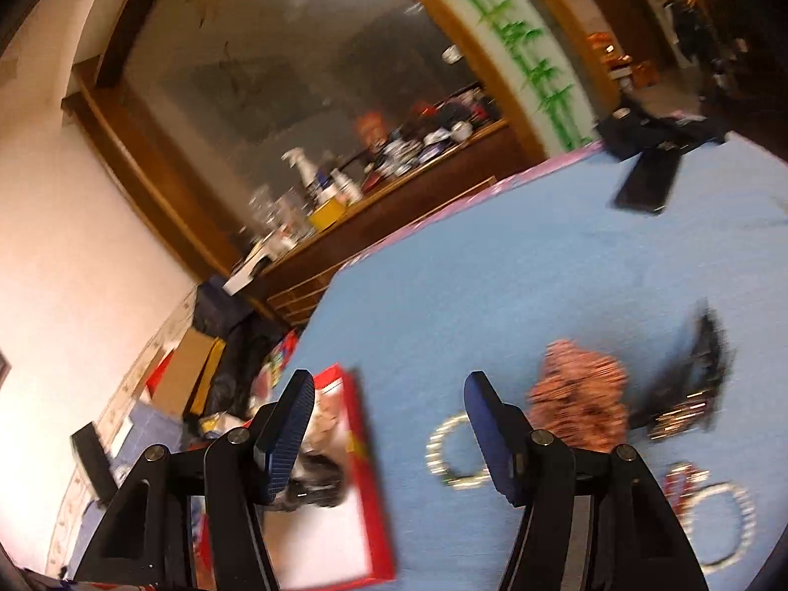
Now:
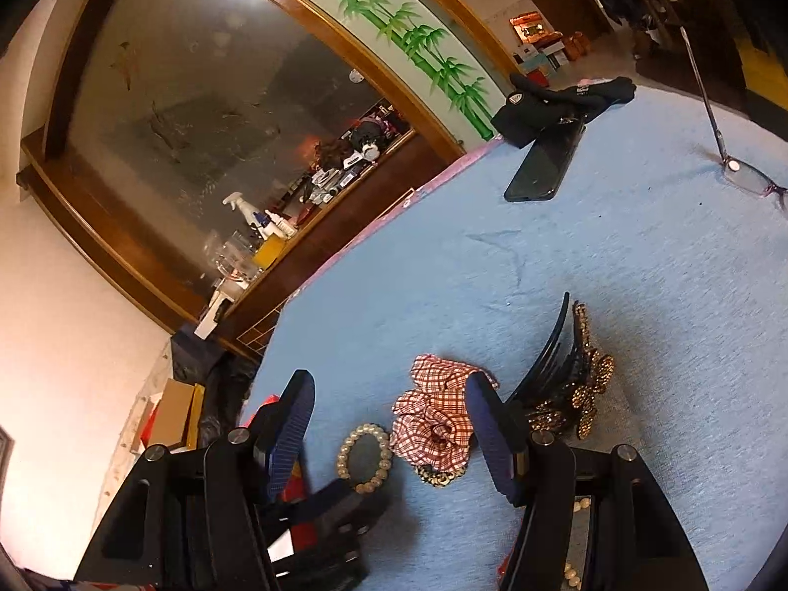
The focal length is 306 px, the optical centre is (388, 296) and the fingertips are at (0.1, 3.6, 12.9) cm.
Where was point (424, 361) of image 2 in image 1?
[562, 347]
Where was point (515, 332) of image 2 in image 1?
[637, 331]
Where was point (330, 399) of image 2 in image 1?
[395, 382]
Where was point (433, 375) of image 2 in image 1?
[575, 362]
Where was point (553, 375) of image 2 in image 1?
[683, 374]
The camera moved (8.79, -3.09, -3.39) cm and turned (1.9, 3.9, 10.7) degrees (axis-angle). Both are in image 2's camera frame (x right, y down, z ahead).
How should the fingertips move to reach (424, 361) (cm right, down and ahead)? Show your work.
Same point in image 1: (562, 347)
Lens distortion: too large to triangulate
Estimated depth: about 23.2 cm
Right of the camera = (x - centre x) * depth / focal length = (424 - 388) * 23.2 / 306 = 2.7 cm
Down from the camera = (y - centre y) * depth / focal length = (361 - 296) * 23.2 / 306 = 4.9 cm
Offset = (right, down, depth) - fingertips = (2.7, 4.9, 23.2) - (0.1, 3.6, 12.9) = (2.6, 1.3, 10.3) cm
Between the fingers? no
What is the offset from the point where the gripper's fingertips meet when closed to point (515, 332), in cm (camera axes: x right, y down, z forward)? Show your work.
Same point in image 1: (637, 331)
Lens distortion: too large to triangulate
Estimated depth: about 22.7 cm
Right of the camera: about 10.1 cm
Down from the camera: about 2.9 cm
Offset = (right, down, depth) - fingertips = (10.1, 2.9, 22.7) - (0.1, 3.6, 12.9) = (10.0, -0.7, 9.8) cm
Between the fingers? no
